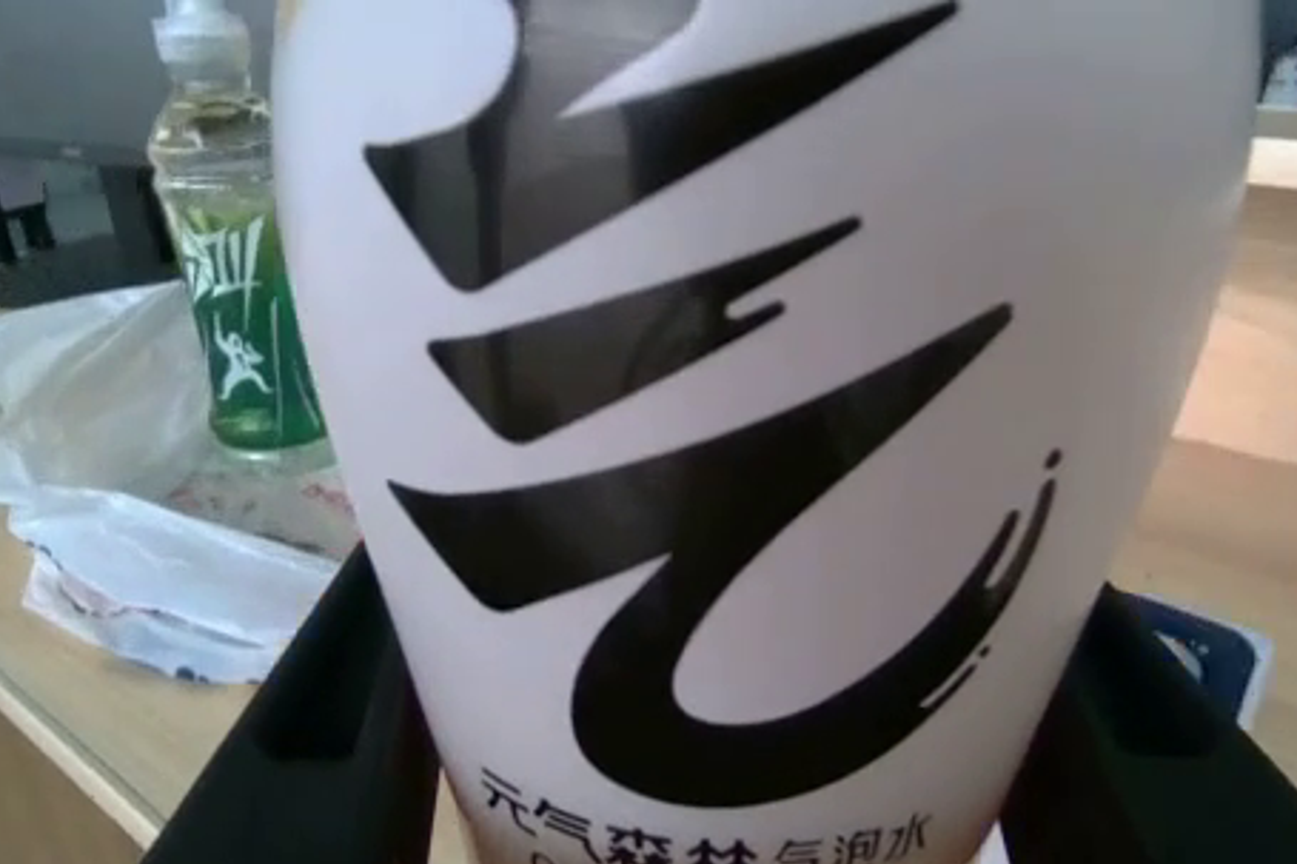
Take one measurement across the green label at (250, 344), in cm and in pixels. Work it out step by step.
Actual size ≈ 12.1 cm
Endpoints: (224, 211), (272, 448)
Size in the image = √((272 - 224)² + (448 - 211)²) = 242 px
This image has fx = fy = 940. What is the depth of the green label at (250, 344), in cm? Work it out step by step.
Distance from the camera = focal length · actual size / size in the image = 940 · 12.1 / 242 = 47.0 cm
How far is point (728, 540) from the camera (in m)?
0.061
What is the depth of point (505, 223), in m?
0.053
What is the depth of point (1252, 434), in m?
0.516
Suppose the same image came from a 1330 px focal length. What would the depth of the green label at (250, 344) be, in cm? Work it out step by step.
Distance from the camera = focal length · actual size / size in the image = 1330 · 12.1 / 242 = 66.5 cm
